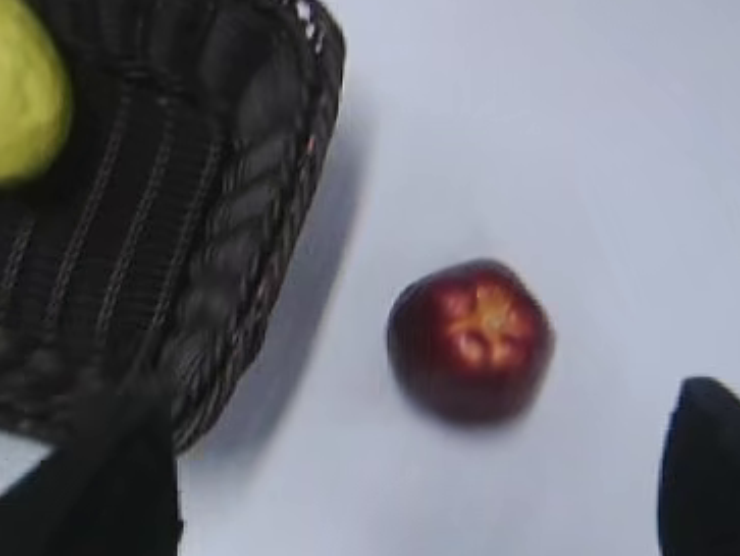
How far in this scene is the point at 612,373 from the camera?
407 millimetres

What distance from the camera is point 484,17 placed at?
0.424m

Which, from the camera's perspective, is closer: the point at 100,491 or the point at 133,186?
the point at 100,491

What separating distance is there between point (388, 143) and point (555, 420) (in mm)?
133

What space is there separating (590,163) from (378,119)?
0.092 m

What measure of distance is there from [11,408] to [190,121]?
14.7 centimetres

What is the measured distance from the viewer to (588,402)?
1.327 feet

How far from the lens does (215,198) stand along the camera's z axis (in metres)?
0.423

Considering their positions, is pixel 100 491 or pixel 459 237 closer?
pixel 100 491

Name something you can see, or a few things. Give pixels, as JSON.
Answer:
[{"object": "basket", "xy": [257, 176]}]

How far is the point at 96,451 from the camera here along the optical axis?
10.4cm

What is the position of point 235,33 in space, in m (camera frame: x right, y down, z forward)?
(-0.050, -0.091, 0.376)

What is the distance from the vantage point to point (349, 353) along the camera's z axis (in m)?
0.402

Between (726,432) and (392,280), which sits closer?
(726,432)

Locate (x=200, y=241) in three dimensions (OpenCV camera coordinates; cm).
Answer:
(-7.0, -1.5, 42.0)

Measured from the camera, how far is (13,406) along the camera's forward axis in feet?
1.102

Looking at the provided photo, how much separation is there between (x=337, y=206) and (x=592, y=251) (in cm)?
10.8

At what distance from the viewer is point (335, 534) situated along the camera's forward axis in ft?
1.284
